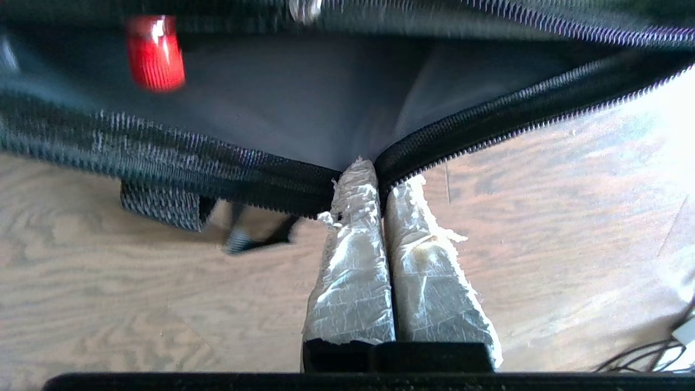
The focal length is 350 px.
### Quick one: depth of the surface at [512, 188] (centimeters)? Answer in a sentence.
I'd estimate 37.4 centimetres.

### How far from the camera would you say the surface at [626, 259] is (centimeters)? Tell me briefly.
54.2 centimetres or so.

### How far off is the surface at [263, 241] from the surface at [512, 188] (centimeters)? Tell me briefly.
Somewhere around 26.7 centimetres.

### Compute the depth of the surface at [638, 111] in camera coordinates. Give it in centimeters. Tell me briefly.
Roughly 35.0 centimetres from the viewpoint.

### How far is it from the surface at [626, 259] over to the surface at [40, 302] (centimeters)? Tell me briefly.
Looks like 75.8 centimetres.

### Say the depth of the surface at [40, 302]. Give it in centimeters. Answer in a sentence.
It's about 31.7 centimetres away.

### What depth does the camera see the surface at [316, 244] at (centimeters)? Tell me briefly.
About 35.4 centimetres.

